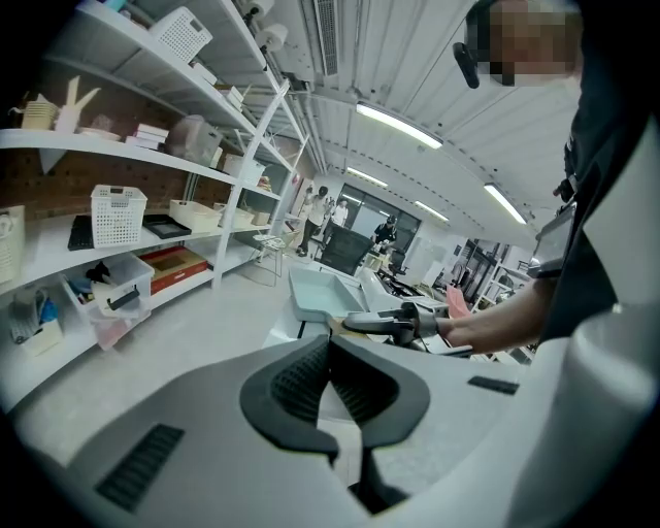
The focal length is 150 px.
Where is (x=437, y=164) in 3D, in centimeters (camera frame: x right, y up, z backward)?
(211.0, 192.9, -234.8)

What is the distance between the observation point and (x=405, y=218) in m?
4.558

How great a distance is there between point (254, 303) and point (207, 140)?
1.378 m

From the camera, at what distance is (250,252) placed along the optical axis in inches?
79.78

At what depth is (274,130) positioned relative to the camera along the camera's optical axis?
161.1cm

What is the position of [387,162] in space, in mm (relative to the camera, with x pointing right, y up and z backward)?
(1436, 2497, -3297)

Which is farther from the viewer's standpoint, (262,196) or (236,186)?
(262,196)

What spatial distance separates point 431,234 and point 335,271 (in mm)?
5234

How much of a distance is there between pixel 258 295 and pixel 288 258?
1454 mm

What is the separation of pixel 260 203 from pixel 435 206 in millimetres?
4667

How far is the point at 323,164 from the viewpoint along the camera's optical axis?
13.726 feet

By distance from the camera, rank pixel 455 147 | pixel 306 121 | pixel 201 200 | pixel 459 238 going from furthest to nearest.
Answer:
pixel 459 238
pixel 306 121
pixel 455 147
pixel 201 200

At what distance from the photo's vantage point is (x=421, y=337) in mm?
185

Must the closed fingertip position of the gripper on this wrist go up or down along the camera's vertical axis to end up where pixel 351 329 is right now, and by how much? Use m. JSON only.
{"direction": "down", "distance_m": 0.045}

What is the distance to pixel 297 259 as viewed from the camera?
312.2 cm

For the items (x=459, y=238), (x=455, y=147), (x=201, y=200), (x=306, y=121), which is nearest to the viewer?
(x=201, y=200)

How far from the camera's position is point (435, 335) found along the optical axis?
0.180 meters

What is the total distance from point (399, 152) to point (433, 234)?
3.085 m

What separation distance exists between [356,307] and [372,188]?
199.08 inches

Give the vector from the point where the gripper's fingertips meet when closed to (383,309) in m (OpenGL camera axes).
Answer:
(0.140, -0.072, -0.292)

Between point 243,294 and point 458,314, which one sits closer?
point 243,294

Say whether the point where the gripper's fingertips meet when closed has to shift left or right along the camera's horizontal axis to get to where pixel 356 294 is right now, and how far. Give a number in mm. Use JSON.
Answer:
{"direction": "right", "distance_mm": 88}

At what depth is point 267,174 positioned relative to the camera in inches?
76.47

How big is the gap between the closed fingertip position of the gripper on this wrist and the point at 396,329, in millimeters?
144

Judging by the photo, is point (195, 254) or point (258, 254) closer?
point (195, 254)

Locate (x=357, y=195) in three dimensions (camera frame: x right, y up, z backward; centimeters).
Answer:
(91.9, 220.4, -471.6)

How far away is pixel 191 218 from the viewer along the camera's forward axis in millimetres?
781
